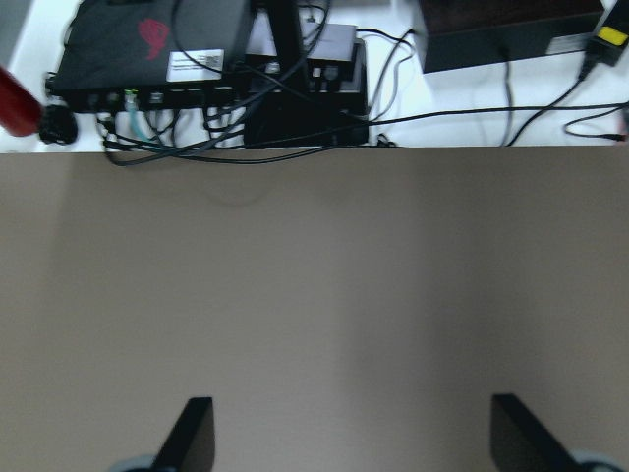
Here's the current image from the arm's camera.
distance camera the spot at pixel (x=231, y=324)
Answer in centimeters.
42 centimeters.
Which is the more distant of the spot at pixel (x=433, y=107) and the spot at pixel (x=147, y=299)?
The spot at pixel (x=433, y=107).
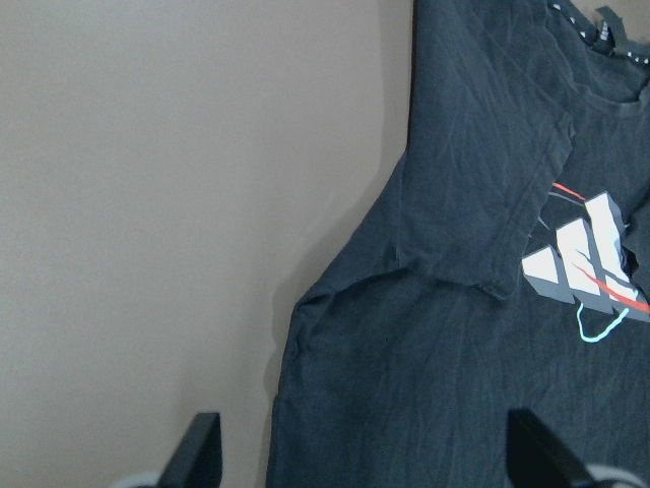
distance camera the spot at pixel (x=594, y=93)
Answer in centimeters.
40 centimeters.
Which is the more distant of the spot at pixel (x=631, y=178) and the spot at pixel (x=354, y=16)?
The spot at pixel (x=631, y=178).
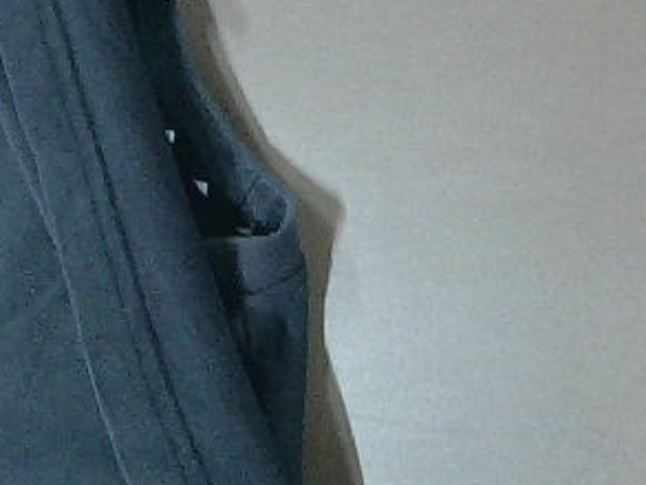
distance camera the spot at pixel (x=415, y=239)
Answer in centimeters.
27 centimeters.
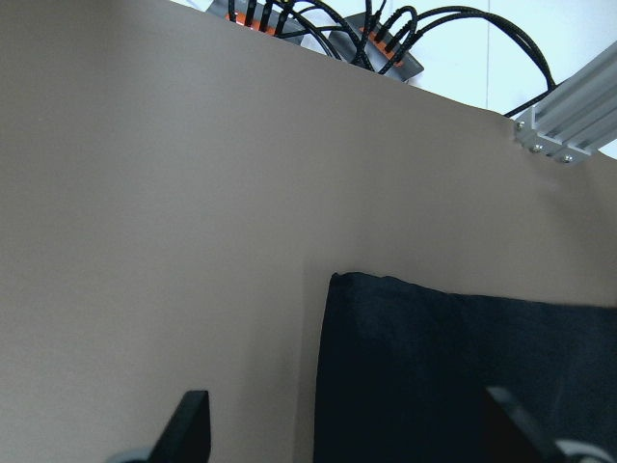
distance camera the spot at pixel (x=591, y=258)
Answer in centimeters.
40 centimeters.
